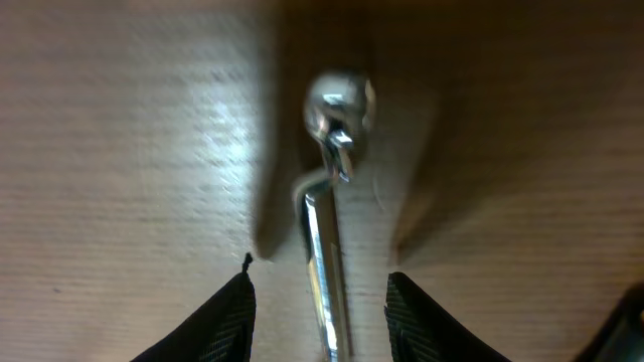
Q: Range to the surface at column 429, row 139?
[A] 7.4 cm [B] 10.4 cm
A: A
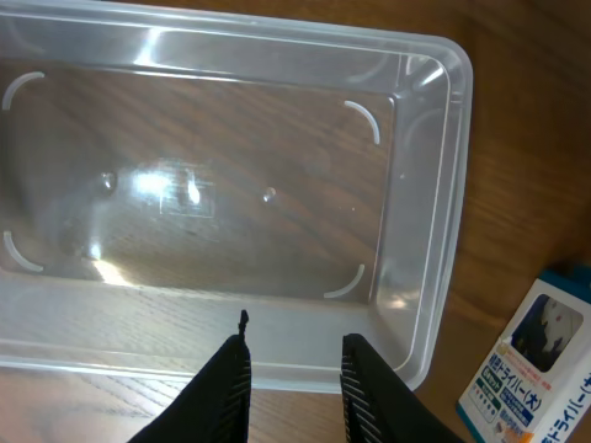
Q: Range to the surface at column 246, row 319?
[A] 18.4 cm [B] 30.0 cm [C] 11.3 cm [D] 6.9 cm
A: B
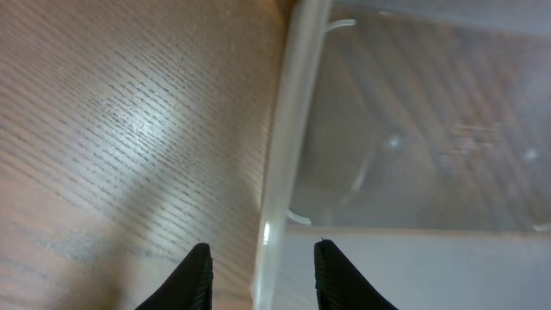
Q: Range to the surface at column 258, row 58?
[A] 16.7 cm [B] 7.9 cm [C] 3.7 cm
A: A
